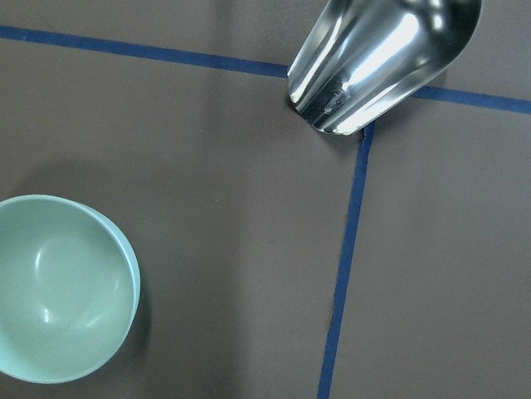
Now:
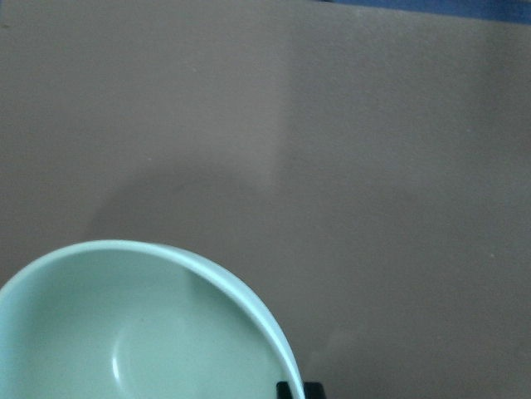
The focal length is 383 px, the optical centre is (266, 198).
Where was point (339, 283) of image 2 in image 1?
[128, 221]
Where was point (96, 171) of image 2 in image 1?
out of view
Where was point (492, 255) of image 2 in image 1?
[211, 198]
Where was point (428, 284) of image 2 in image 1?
[178, 217]
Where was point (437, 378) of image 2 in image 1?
[187, 271]
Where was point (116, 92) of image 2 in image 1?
out of view
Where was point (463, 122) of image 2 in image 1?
[191, 123]
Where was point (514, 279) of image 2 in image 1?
[224, 211]
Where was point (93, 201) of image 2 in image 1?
out of view
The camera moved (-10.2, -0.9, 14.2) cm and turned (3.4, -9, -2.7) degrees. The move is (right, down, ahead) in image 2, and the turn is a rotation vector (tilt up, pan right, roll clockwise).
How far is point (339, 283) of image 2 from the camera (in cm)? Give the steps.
Same point in image 1: (128, 221)
Lens distortion: small
Without the rotation = (128, 221) rotated by (-3.4, 9, 2.7) degrees = (191, 238)
Parallax in x = 191 − 339 = -148 px
Pixels from centre = 191 − 266 = -75 px
Depth = (focal length × move right − pixels from centre × move ahead) / parallax = (383 × (-10.2) − (-75) × 14.2) / (-148) = (-3906.6 − (-1065)) / (-148) = -2841.6 / (-148) = 19.2 cm
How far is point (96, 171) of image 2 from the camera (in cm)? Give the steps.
Same point in image 1: out of view, so can't triangulate
Depth by eye ≈ 21.8 cm
